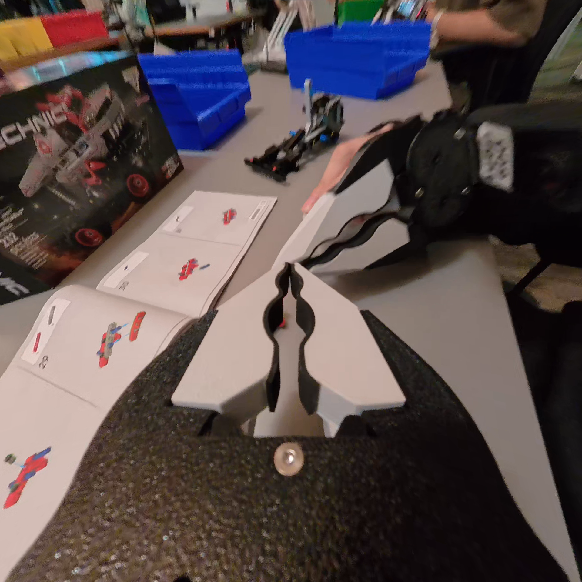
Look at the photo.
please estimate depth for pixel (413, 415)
0.062 meters
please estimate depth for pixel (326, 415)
0.074 meters
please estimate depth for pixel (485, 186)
0.196 meters
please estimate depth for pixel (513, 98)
0.832 meters
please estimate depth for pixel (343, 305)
0.100 meters
